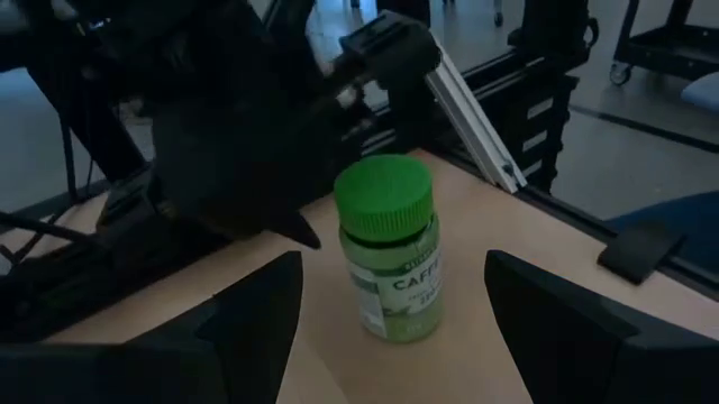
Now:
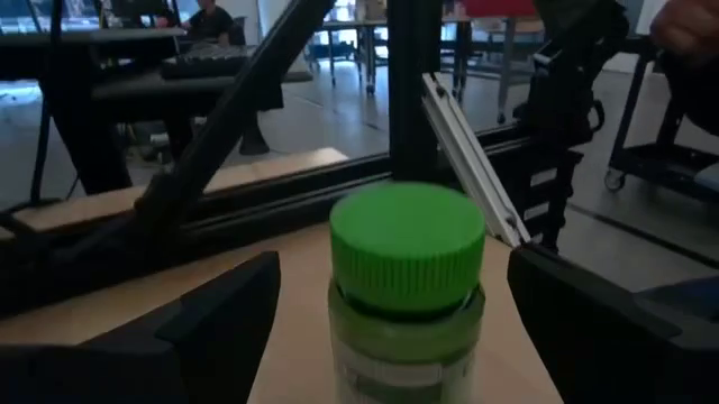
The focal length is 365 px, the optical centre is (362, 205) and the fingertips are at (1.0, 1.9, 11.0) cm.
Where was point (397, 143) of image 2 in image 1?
[396, 100]
